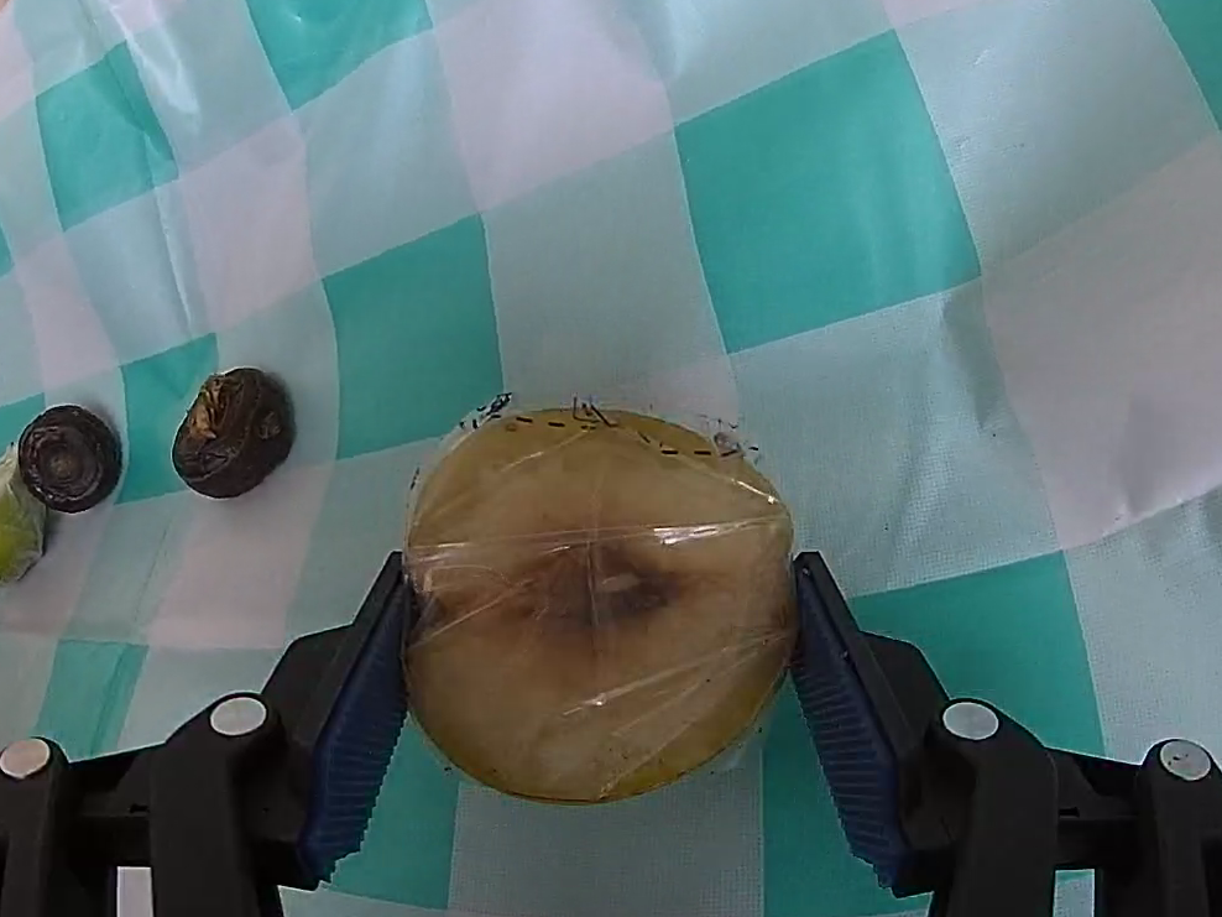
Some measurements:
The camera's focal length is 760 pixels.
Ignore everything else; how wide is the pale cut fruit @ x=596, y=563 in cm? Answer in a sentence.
The true width of the pale cut fruit @ x=596, y=563 is 5.4 centimeters.
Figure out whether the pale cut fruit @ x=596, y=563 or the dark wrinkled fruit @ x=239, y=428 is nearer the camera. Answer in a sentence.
For the dark wrinkled fruit @ x=239, y=428 versus the pale cut fruit @ x=596, y=563, closer to the camera is the pale cut fruit.
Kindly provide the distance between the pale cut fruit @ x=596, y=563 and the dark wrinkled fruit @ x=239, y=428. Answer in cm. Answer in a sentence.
The estimated distance from the dark wrinkled fruit @ x=239, y=428 to the pale cut fruit @ x=596, y=563 is 14.1 centimeters.
